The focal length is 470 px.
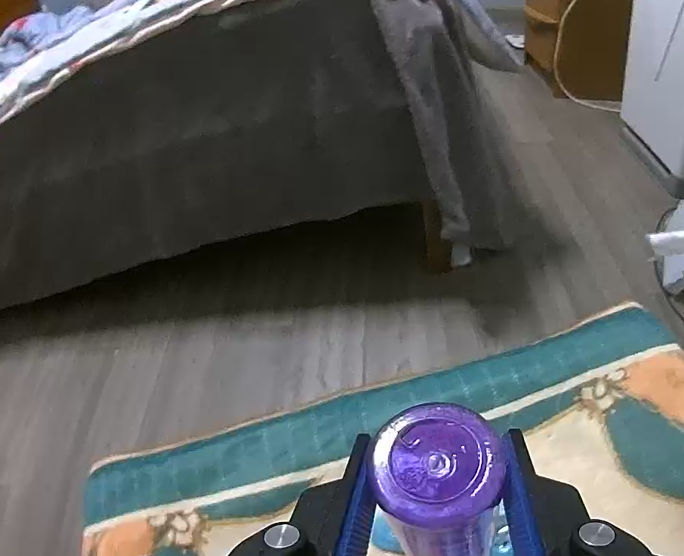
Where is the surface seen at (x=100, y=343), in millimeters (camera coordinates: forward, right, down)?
(829, -487, 111)

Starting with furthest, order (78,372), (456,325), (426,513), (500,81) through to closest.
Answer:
(500,81), (78,372), (456,325), (426,513)

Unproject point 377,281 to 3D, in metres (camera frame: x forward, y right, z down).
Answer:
(0.800, 0.060, 0.006)

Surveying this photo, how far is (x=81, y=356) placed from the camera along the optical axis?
81.3 centimetres

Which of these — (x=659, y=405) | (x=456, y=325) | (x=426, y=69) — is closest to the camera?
(x=659, y=405)

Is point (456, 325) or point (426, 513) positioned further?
point (456, 325)

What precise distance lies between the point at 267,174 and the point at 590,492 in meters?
0.596

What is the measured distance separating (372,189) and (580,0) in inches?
42.60

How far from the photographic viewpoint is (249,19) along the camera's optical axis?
22.67 inches

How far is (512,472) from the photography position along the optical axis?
0.091m

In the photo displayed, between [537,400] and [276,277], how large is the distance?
0.621 meters

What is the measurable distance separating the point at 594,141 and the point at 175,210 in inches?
41.19

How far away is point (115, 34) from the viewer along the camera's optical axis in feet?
1.997

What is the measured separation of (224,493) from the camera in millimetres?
299

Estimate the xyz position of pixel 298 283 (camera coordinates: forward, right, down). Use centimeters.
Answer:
(83.3, -7.8, 0.9)

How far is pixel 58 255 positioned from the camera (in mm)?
825

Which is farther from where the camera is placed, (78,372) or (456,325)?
(78,372)

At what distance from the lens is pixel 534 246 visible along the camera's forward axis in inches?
31.44

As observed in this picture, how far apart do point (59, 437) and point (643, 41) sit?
1515 mm

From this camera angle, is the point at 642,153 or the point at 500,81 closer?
the point at 642,153

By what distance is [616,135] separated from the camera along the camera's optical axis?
3.671ft

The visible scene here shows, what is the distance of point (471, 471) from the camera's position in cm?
9.2

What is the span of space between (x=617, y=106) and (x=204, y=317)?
54.94 inches
